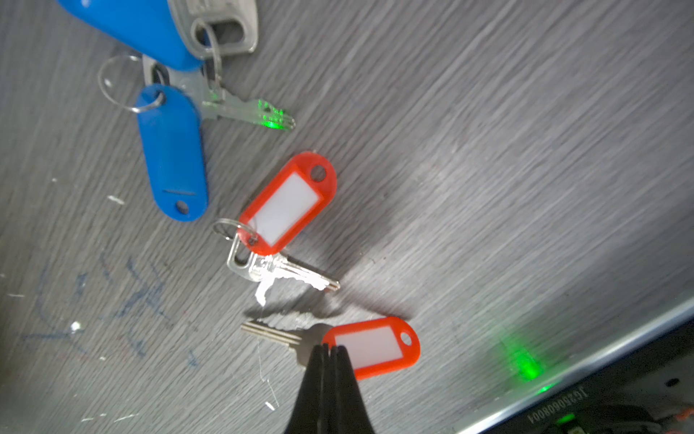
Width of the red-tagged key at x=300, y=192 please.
0.02m
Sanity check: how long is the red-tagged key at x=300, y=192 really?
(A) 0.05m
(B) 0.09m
(A)
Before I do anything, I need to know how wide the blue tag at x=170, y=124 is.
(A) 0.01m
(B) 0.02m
(B)
